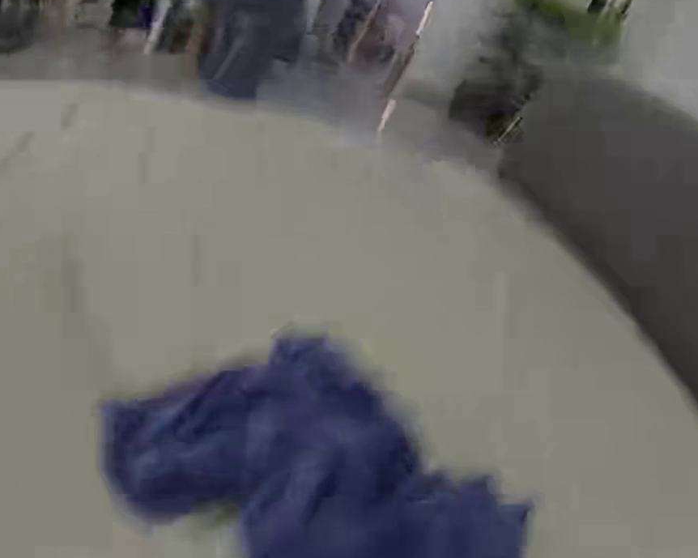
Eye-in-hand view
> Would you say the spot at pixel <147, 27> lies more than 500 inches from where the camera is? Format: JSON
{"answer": false}
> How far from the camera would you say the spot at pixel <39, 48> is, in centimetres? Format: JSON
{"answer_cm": 360}
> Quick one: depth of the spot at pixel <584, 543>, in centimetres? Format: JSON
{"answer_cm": 38}
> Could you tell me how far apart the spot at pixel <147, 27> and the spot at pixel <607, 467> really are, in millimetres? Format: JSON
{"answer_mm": 7005}
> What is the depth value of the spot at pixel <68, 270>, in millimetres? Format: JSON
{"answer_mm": 442}
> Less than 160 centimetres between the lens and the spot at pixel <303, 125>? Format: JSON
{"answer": true}
